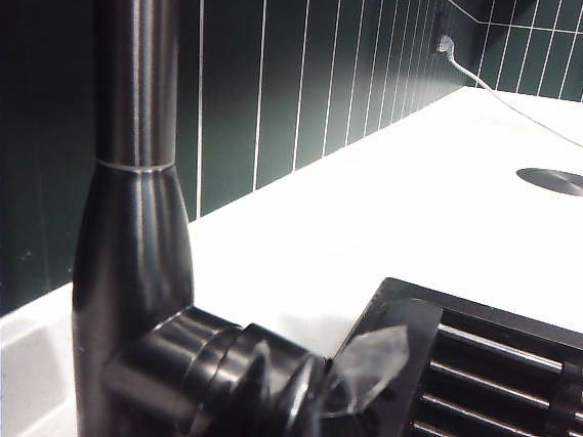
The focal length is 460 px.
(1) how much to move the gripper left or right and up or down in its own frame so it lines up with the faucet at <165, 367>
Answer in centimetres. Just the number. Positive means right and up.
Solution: -4.5, -4.1
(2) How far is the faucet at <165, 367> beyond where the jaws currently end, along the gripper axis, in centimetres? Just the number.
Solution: 3.7
